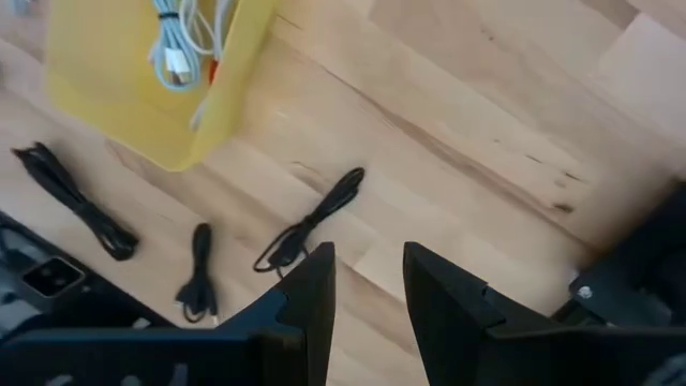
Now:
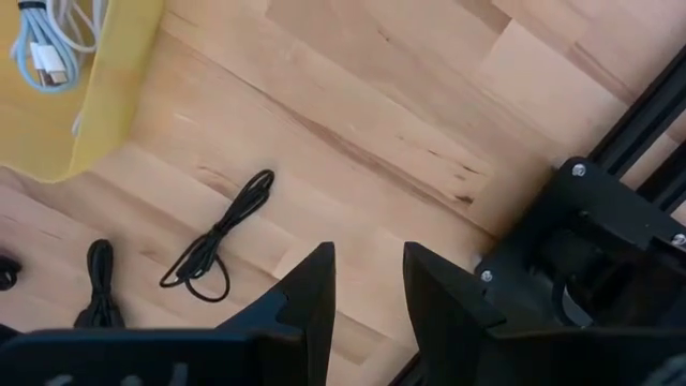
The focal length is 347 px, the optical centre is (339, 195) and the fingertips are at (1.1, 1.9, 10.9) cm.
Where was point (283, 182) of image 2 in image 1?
[373, 180]
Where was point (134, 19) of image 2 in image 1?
[250, 24]
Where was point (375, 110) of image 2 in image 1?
[472, 112]
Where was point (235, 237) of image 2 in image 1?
[322, 230]
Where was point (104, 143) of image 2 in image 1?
[217, 137]
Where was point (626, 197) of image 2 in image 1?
out of view
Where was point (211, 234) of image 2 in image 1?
[302, 226]
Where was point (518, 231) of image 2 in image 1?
[625, 245]
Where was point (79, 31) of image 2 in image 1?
[201, 37]
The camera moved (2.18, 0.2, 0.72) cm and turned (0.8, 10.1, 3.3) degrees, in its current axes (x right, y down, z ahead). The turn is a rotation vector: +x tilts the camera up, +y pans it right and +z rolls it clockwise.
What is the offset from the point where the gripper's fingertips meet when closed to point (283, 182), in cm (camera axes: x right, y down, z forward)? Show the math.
Match in image 1: (373, 180)
Lens distortion: small
Corrected for the turn = (373, 180) rotated by (-0.8, -10.1, -3.3) degrees = (311, 185)
Shift in x = 311 - 283 = 28 px
Pixels from centre = 311 - 339 = -28 px
Depth = (focal length · move right - pixels from centre · move ahead) / shift = (347 · 2.18 - (-28) · 0.72) / 28 = (756.46 - (-20.16)) / 28 = 776.62 / 28 = 27.7 cm
Right of the camera = (x - centre x) · depth / focal length = (283 - 339) · 27.7 / 347 = -4.5 cm
Down from the camera = (y - centre y) · depth / focal length = (182 - 195) · 27.7 / 347 = -1.0 cm
From the fingertips = (right, down, depth) - fingertips = (-4.5, -1.0, 27.7) - (1.1, 1.9, 10.9) = (-5.6, -2.9, 16.8) cm
Is that point where the fingertips would close? no
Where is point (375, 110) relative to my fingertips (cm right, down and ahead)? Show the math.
Match in image 1: (472, 112)
Lens distortion: small
Corrected for the turn = (472, 112) rotated by (-0.8, -10.1, -3.3) degrees = (401, 116)
Shift in x = 401 - 375 = 26 px
Pixels from centre = 401 - 339 = 62 px
Depth = (focal length · move right - pixels from centre · move ahead) / shift = (347 · 2.18 - 62 · 0.72) / 26 = (756.46 - 44.64) / 26 = 711.82 / 26 = 27.4 cm
Right of the camera = (x - centre x) · depth / focal length = (375 - 339) · 27.4 / 347 = 2.8 cm
Down from the camera = (y - centre y) · depth / focal length = (110 - 195) · 27.4 / 347 = -6.7 cm
From the fingertips = (right, down, depth) - fingertips = (2.8, -6.7, 27.4) - (1.1, 1.9, 10.9) = (1.7, -8.6, 16.5) cm
Is that point where the fingertips would close? no
